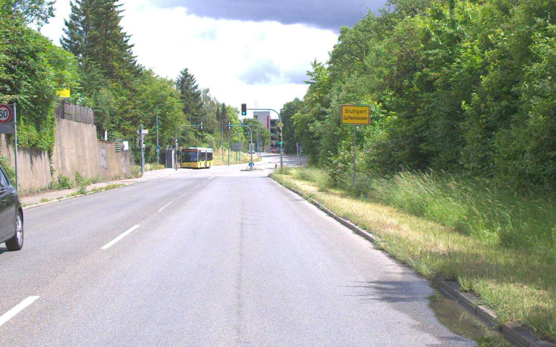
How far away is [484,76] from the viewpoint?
32.7 m

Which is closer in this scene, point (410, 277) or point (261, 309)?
point (261, 309)

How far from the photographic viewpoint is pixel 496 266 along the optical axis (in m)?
13.7

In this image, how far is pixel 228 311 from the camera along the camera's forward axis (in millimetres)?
11121

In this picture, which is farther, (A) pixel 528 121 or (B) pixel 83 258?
(A) pixel 528 121

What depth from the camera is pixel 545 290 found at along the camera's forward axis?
11.5m

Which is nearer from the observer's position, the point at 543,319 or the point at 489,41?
the point at 543,319

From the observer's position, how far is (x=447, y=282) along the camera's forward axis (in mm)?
13405

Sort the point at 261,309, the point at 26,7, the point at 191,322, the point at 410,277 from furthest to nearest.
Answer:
1. the point at 26,7
2. the point at 410,277
3. the point at 261,309
4. the point at 191,322

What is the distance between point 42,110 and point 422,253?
113 ft

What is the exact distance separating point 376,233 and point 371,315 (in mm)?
10087

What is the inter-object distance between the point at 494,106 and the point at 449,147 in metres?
7.09

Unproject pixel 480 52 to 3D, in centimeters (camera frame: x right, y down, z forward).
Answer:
(560, -331, 3261)

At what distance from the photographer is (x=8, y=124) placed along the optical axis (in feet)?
140

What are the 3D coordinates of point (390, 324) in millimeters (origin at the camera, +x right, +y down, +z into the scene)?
(1012, 1355, 10647)

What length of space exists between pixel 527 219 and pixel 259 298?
413 inches

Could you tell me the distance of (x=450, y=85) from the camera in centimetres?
3581

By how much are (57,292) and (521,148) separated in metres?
15.6

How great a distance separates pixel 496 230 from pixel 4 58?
69.6 ft

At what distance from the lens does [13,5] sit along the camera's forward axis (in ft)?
143

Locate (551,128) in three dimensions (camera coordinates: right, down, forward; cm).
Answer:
(532, -87, 2304)

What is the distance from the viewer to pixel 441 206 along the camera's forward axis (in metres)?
25.8

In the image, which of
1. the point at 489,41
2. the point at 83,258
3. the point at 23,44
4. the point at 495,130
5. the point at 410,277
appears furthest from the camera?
the point at 23,44
